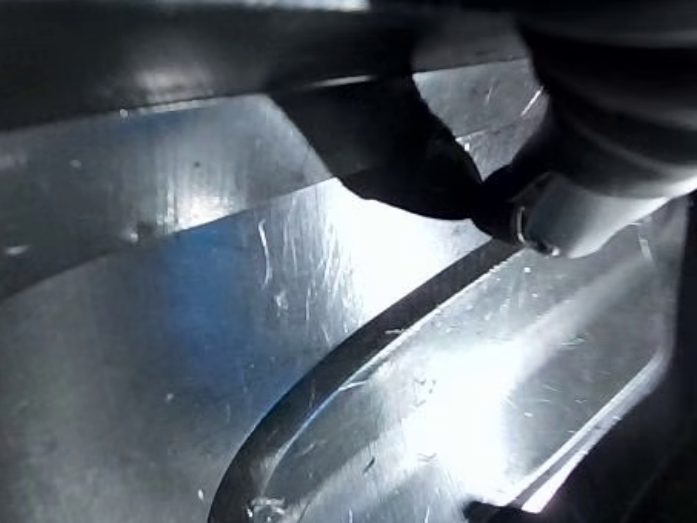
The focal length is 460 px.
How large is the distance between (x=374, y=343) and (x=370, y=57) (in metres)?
0.063

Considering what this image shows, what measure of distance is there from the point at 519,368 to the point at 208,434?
96mm

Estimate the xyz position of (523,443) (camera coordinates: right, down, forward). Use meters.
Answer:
(0.056, 0.058, 0.147)

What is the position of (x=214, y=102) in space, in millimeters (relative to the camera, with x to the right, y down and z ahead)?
(-20, -24, 71)

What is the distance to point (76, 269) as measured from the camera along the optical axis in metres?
0.068

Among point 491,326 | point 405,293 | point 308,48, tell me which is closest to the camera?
point 308,48

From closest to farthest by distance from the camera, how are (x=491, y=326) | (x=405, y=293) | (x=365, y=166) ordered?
(x=365, y=166) → (x=405, y=293) → (x=491, y=326)

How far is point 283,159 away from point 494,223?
0.141ft

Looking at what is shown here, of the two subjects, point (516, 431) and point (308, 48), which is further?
point (516, 431)

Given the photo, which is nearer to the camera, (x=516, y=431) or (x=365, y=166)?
(x=365, y=166)

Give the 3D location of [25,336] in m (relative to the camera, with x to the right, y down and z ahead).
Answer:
(-0.042, 0.010, 0.063)

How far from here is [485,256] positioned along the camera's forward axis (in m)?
0.119

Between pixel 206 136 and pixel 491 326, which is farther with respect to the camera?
pixel 491 326

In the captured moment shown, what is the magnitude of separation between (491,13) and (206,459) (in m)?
0.088

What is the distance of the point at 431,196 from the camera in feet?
0.314

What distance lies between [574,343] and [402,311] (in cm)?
8.5

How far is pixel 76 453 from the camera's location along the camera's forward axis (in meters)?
0.075

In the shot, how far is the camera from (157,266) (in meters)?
0.074

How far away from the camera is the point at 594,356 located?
0.551 feet

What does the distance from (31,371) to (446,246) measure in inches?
3.17

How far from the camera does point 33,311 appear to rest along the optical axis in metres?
0.063

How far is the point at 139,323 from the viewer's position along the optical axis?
0.248 feet

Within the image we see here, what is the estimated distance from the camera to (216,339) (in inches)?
3.33
